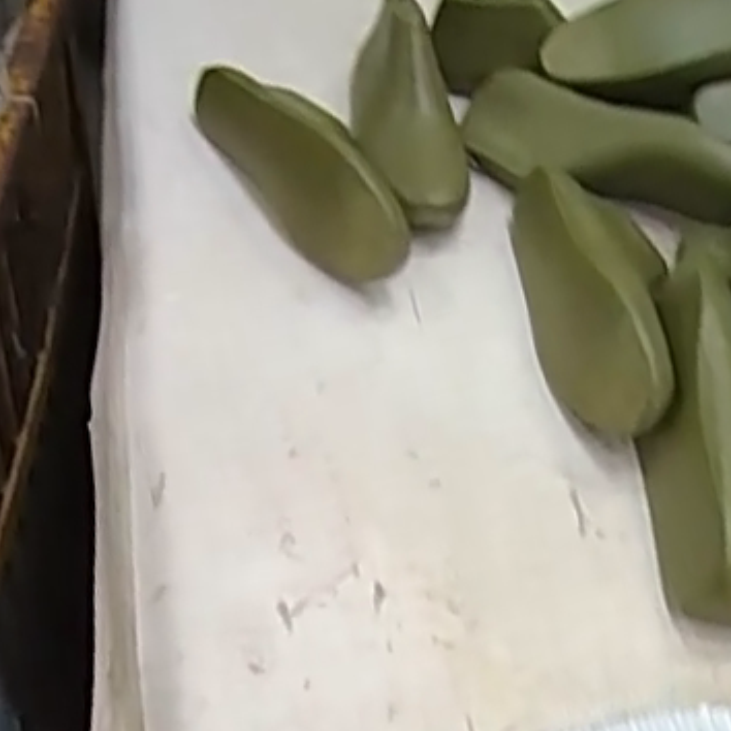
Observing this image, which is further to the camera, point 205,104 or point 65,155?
point 65,155

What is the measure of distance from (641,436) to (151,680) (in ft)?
0.997

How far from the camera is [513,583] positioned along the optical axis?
661mm

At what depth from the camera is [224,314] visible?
2.584 feet

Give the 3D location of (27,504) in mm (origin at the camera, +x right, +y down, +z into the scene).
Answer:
(-288, 118, 1038)

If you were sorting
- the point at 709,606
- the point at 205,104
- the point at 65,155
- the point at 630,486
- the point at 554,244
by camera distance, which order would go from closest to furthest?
the point at 709,606 → the point at 630,486 → the point at 554,244 → the point at 205,104 → the point at 65,155

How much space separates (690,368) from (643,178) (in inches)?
9.06

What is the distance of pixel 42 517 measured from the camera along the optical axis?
103.9 centimetres

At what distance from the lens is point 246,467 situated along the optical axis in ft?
2.268

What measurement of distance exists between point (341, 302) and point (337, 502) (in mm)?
163

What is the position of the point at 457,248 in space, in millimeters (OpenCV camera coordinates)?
(65, -83, 848)

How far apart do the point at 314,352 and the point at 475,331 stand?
0.365 feet

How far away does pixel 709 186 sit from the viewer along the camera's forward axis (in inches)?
34.09

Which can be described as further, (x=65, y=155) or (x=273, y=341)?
(x=65, y=155)

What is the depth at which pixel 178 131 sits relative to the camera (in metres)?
0.893

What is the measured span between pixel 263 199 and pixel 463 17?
0.255m

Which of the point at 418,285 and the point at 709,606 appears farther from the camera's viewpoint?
the point at 418,285

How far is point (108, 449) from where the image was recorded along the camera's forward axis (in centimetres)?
72.3

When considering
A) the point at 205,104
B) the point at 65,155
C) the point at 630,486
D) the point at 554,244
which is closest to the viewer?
the point at 630,486

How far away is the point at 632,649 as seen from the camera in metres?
0.642

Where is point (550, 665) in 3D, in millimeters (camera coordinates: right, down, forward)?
(95, 155, 629)

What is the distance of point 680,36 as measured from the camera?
0.895 meters

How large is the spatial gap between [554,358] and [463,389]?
6.8 centimetres
